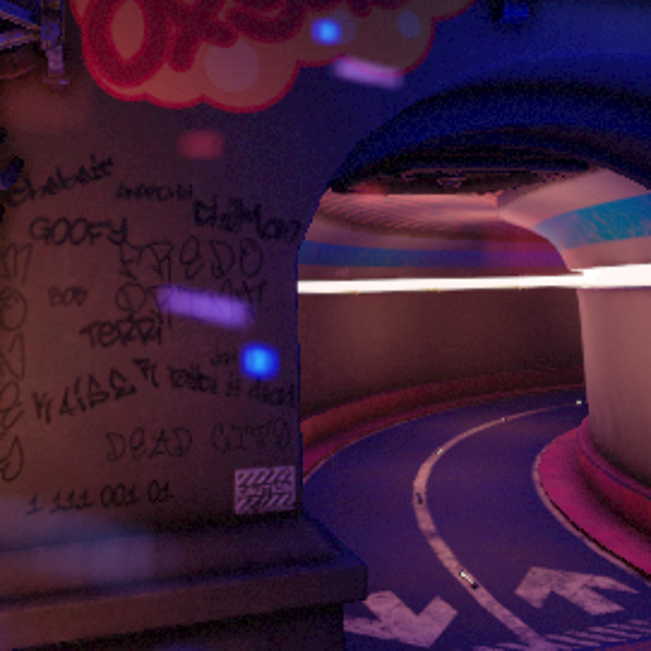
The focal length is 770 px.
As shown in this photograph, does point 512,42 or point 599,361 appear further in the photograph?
point 599,361

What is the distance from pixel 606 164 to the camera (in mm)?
19339

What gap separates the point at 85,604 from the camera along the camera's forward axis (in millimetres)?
10595

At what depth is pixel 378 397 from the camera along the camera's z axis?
163 ft

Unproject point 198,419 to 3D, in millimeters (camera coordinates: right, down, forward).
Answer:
(-1875, 1242, 11629)

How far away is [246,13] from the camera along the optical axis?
37.9ft

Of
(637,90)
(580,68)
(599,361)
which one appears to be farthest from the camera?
(599,361)

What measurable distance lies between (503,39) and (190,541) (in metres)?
9.55

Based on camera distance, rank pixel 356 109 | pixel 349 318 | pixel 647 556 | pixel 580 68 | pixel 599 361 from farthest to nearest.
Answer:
pixel 349 318, pixel 599 361, pixel 647 556, pixel 580 68, pixel 356 109

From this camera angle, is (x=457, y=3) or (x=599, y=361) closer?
(x=457, y=3)

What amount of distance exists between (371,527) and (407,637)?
8378 mm

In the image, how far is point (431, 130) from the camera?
50.5ft

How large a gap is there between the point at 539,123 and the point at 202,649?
460 inches

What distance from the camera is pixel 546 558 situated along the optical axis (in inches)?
971

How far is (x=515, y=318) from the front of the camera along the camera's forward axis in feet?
201

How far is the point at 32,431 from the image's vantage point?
1093cm

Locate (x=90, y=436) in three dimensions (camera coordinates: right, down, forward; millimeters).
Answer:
(-3317, 1431, 11176)

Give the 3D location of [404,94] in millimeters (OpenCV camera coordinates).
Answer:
(1327, -3917, 12443)

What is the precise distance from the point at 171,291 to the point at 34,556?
3.90 metres

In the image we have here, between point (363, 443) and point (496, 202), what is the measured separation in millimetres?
15071

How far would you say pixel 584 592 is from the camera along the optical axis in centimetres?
2211

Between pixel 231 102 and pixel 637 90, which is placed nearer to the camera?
pixel 231 102

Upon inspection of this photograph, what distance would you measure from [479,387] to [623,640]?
39.1 metres
